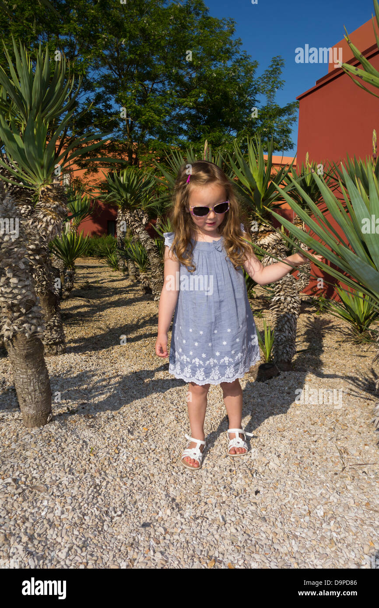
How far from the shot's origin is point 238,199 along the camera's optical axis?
85.0 inches

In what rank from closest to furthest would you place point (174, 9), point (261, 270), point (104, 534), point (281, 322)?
point (104, 534)
point (261, 270)
point (281, 322)
point (174, 9)

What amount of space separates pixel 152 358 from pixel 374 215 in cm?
270

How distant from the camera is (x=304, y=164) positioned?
19.9 feet

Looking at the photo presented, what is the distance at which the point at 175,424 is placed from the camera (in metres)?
2.40

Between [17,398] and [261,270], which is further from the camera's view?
[17,398]

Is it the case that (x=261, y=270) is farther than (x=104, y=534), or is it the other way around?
(x=261, y=270)

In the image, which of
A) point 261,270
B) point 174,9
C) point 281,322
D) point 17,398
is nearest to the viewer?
point 261,270

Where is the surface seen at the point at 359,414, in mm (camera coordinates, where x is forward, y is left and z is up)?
(2416, -1136, -733)

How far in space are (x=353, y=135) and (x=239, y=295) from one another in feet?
17.4

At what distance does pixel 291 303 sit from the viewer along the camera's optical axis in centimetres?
327

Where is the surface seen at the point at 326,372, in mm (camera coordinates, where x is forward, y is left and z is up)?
(3350, -1267, -633)

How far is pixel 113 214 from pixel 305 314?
1576 centimetres

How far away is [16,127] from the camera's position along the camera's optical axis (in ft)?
8.96

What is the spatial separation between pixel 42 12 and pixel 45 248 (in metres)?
15.4

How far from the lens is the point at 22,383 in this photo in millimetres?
2111

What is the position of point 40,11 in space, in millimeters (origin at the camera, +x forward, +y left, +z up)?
(13445, 5508, 10863)

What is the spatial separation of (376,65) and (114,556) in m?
6.47

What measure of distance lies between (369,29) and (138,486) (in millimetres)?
7543

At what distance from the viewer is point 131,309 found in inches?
234

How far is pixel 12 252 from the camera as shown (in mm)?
1982

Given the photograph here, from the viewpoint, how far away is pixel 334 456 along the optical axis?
1996 mm

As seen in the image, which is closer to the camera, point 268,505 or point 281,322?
point 268,505
